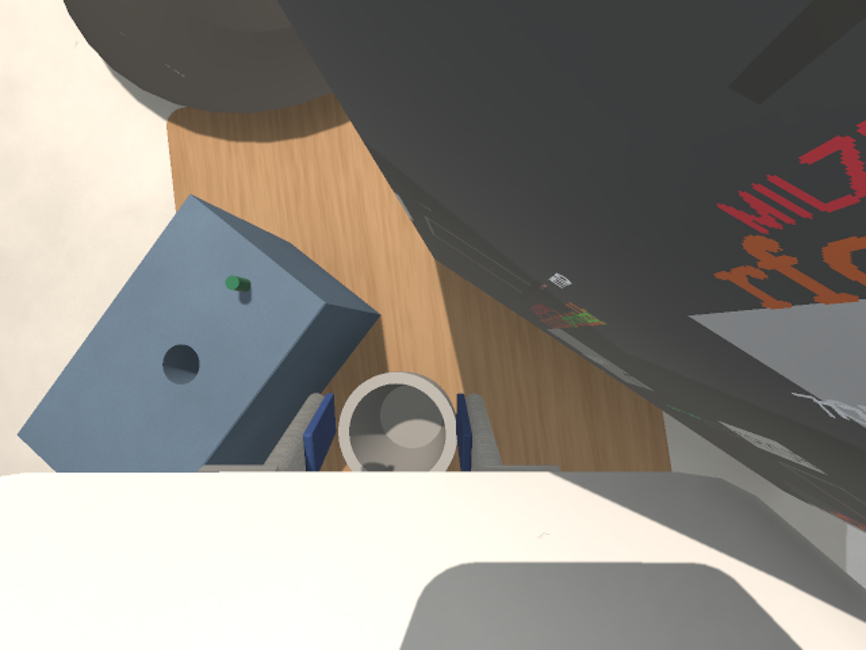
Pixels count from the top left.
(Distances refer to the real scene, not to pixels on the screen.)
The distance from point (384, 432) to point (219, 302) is 0.101 m.
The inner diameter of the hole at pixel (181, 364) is 0.014 m.
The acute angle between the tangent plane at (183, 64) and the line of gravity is 78°.
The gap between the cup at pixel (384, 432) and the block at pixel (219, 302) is 0.019 m.
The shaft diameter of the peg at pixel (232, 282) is 0.005 m.
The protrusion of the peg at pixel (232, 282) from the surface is 0.007 m.
